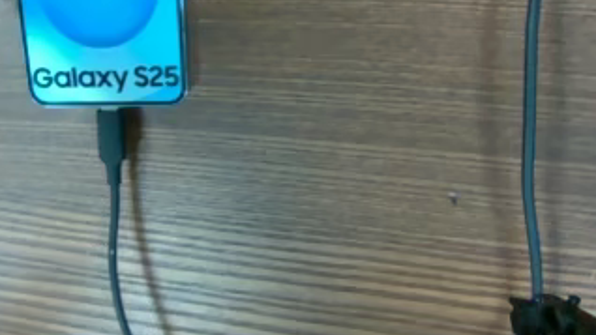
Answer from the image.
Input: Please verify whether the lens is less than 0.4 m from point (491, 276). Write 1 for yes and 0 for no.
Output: 1
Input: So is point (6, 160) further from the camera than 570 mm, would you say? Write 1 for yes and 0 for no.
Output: 0
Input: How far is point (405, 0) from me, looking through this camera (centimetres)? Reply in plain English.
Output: Measured from the camera, point (405, 0) is 22.7 cm away.
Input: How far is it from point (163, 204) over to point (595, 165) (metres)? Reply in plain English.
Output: Measured in 3D, the distance from point (163, 204) to point (595, 165) is 0.177 m.
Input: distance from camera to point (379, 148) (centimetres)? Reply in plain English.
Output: Looking through the camera, point (379, 148) is about 25.0 cm away.
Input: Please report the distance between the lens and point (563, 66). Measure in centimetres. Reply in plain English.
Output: The distance between the lens and point (563, 66) is 22.6 cm.
